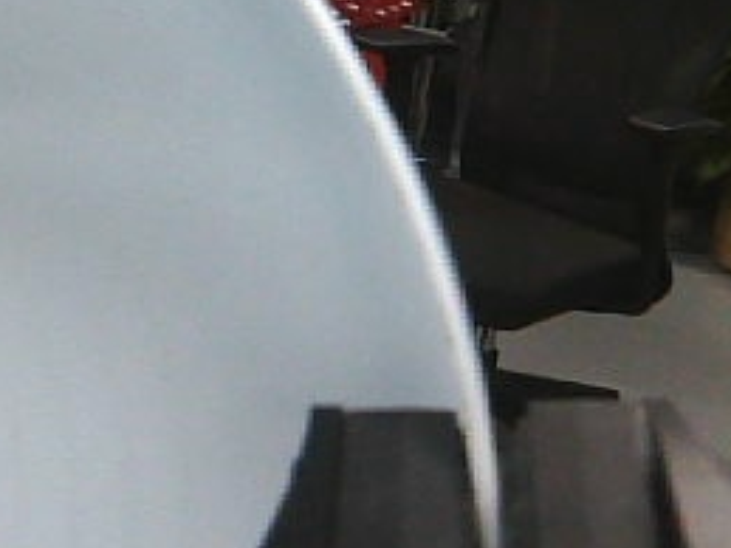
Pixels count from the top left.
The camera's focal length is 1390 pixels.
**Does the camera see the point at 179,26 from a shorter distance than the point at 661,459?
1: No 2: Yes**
1: No

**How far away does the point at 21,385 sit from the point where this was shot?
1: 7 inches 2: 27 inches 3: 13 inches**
1: 7 inches

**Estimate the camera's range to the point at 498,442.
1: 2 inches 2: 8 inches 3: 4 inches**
3: 4 inches

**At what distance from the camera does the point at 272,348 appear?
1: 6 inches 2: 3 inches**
1: 6 inches

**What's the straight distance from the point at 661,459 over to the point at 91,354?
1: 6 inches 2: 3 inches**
2: 3 inches

